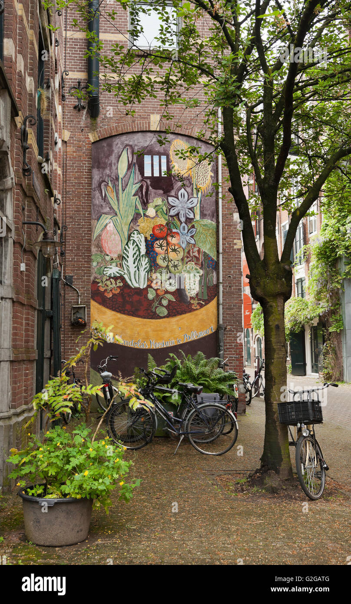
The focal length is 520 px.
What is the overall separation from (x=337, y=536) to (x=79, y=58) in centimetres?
1218

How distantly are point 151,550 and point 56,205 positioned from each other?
9.67m

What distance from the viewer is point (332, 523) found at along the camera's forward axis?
5090mm

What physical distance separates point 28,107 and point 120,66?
19.3 feet

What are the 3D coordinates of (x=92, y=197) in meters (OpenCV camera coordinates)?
(-2.04, -2.58, 12.78)

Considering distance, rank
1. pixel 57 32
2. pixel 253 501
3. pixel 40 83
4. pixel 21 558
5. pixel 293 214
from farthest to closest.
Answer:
pixel 57 32 > pixel 40 83 > pixel 293 214 > pixel 253 501 > pixel 21 558

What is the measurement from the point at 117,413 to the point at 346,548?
5.06 m

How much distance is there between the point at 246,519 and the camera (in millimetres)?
5152

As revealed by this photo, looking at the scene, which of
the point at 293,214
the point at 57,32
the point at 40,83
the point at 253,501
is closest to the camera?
the point at 253,501

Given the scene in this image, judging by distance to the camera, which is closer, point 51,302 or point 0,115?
point 0,115

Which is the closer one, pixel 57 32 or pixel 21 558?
pixel 21 558

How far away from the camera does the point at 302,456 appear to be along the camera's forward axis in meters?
6.05

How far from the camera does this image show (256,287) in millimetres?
6754

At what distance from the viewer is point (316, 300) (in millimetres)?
22750

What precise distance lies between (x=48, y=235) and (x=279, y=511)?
507 centimetres

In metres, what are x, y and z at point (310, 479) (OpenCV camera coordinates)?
(1.59, 2.09, 6.10)

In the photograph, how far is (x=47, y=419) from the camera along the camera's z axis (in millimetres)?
9344

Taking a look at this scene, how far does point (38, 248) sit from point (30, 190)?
48.1 inches

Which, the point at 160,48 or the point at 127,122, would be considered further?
the point at 127,122

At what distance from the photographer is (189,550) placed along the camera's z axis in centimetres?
427

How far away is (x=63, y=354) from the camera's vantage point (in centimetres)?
1232

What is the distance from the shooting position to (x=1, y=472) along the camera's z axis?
5.80m

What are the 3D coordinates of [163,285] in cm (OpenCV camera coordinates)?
(-28, -41, 1267)
